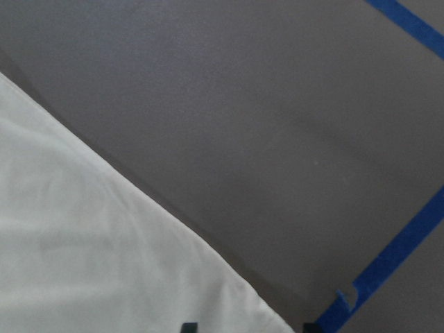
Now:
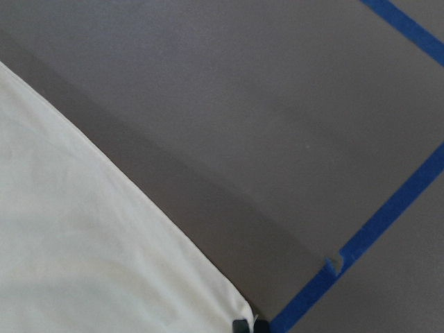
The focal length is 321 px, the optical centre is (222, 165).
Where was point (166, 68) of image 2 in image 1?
[161, 76]
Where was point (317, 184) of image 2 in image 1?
[327, 205]
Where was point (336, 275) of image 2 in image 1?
[350, 310]
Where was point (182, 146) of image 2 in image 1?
[176, 162]
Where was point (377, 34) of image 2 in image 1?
[391, 41]
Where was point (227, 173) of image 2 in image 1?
[226, 191]
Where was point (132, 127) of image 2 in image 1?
[122, 140]
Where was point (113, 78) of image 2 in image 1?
[103, 86]
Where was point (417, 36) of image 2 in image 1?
[436, 43]
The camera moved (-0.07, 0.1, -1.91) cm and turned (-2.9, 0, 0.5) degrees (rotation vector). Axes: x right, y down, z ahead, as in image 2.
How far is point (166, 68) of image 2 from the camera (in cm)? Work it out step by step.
Match in image 1: (161, 76)
Lens distortion: small
With the camera's turn undone = (161, 76) rotated by (2.9, 0, -0.5) degrees = (159, 59)
Shift in y = 59 − 68 = -9 px, too small to triangulate
Depth by eye ≈ 20.0 cm
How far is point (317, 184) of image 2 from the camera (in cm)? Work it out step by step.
Match in image 1: (327, 205)
Lens distortion: small
With the camera's turn undone = (327, 205) rotated by (2.9, 0, -0.5) degrees = (327, 188)
Shift in x = 327 − 317 = 10 px
Pixels from centre = 327 − 222 = 105 px
Depth = (focal length × move right − pixels from centre × move ahead) / shift = (321 × (-0.07) − 105 × (-1.91)) / 10 = (-22.47 − (-200.55)) / 10 = 178.08 / 10 = 17.8 cm
